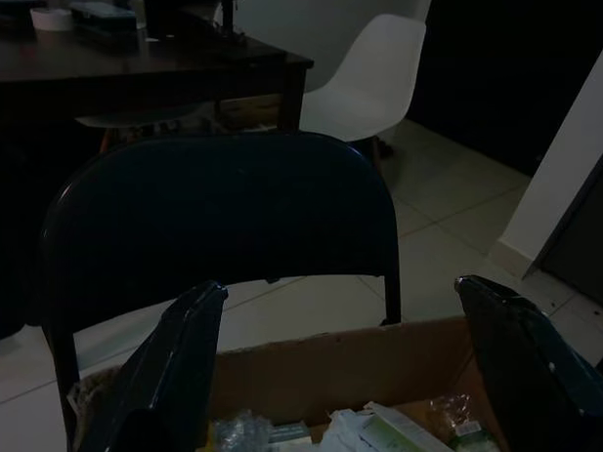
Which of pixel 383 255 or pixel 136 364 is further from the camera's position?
pixel 383 255

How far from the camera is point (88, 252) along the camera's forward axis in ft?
1.274

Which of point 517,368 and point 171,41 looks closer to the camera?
point 517,368

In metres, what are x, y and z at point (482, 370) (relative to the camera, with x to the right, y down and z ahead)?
(0.043, 0.035, 0.095)

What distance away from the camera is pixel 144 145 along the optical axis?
1.324 ft

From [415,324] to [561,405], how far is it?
15.66 inches

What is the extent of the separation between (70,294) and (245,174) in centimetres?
21.4

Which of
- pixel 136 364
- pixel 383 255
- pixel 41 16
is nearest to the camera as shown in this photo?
pixel 136 364

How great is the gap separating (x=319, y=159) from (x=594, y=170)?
114.8 centimetres

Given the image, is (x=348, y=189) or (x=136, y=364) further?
(x=348, y=189)

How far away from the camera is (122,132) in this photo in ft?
4.279

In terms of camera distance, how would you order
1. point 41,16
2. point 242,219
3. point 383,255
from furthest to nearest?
point 41,16
point 383,255
point 242,219

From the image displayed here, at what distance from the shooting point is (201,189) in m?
0.428

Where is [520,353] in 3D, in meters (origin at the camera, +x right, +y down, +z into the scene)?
(0.043, 0.025, 0.078)

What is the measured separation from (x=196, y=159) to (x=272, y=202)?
0.096 metres

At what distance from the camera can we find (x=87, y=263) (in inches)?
15.35

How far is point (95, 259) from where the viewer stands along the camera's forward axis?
392mm

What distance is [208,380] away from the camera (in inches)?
3.63

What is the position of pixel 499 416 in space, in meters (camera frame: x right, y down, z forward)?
(0.044, 0.042, 0.087)

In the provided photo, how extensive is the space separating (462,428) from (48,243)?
49.9cm

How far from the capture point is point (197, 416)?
8.3cm

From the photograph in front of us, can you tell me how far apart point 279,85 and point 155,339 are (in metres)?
0.892

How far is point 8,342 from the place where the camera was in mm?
967
